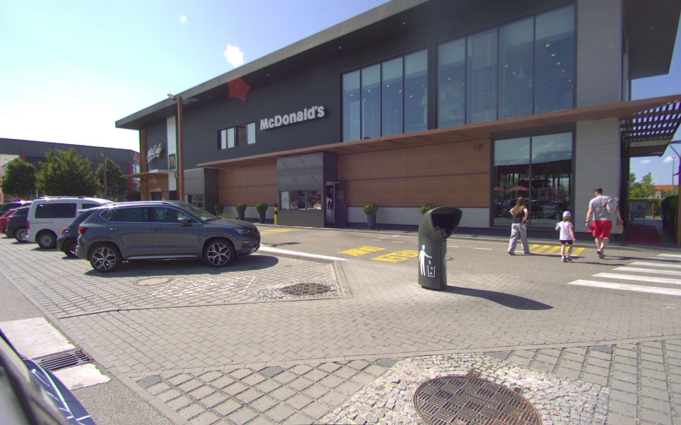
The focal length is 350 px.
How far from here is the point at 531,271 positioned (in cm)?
732

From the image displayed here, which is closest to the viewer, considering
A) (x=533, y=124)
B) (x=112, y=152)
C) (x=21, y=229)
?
(x=533, y=124)

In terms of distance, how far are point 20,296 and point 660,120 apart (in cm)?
1839

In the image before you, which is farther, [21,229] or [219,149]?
[219,149]

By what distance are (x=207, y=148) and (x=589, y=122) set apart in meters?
24.1

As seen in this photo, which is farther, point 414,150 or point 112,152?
point 112,152

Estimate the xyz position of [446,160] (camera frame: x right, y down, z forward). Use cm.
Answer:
(463, -207, 1477)

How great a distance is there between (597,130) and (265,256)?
1124 cm

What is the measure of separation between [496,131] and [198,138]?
22.6 m

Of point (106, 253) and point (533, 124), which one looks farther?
point (533, 124)

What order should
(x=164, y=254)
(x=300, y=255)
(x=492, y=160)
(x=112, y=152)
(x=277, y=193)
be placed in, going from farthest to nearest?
1. (x=112, y=152)
2. (x=277, y=193)
3. (x=492, y=160)
4. (x=300, y=255)
5. (x=164, y=254)

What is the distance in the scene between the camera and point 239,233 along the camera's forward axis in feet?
28.5

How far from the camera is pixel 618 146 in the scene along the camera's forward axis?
36.5 feet

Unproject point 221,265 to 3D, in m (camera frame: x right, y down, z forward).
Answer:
(-2.72, 1.27, 8.47)

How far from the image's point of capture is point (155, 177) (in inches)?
1265

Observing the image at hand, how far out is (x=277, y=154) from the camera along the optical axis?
2181cm

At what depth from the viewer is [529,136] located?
42.1 feet

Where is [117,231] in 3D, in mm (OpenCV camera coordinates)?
(-5079, 454, 8264)

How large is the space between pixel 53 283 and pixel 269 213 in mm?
15090

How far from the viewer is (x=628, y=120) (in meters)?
11.9

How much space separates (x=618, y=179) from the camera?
440 inches

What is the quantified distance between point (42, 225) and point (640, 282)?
17242mm

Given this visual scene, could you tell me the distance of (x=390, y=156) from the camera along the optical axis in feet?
54.2
